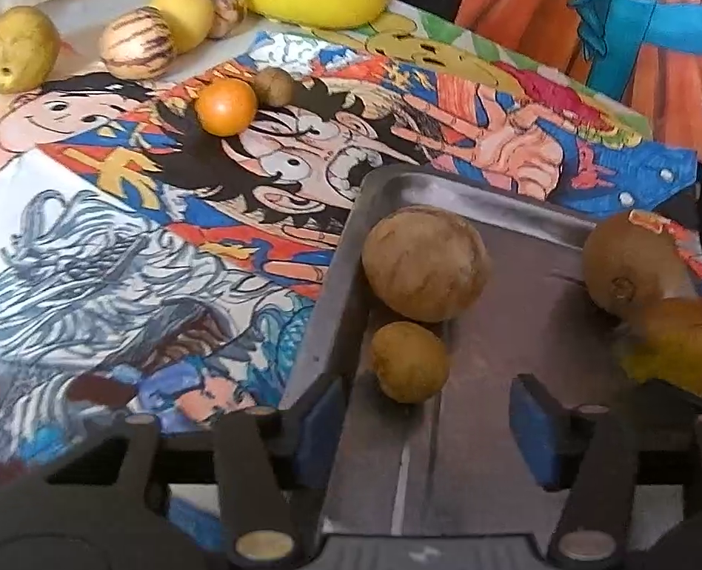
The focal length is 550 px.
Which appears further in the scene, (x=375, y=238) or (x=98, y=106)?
(x=98, y=106)

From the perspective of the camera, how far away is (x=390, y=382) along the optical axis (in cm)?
18.8

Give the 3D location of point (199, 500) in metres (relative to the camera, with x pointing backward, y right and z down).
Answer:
(-0.144, -0.044, 0.061)

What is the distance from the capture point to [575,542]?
59 millimetres

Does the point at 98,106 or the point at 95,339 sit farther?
the point at 98,106

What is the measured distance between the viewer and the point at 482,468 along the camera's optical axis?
183 millimetres

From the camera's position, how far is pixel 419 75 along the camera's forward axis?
40.3 cm

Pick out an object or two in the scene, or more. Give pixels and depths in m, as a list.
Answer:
- little brown fruit (411, 360): 0.187 m
- round tan fruit (426, 262): 0.211 m

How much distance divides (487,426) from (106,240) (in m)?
0.17

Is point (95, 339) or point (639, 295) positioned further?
point (639, 295)

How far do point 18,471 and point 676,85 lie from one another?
960 millimetres

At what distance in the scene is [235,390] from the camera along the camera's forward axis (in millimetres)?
179

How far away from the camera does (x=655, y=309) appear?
0.20 meters

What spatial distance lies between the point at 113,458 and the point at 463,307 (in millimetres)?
159

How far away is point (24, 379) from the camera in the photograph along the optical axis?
0.16 metres

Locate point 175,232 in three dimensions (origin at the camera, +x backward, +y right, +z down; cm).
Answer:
(-23.2, -7.7, -2.2)

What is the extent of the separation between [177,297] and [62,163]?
0.324 feet

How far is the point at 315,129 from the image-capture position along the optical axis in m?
0.34
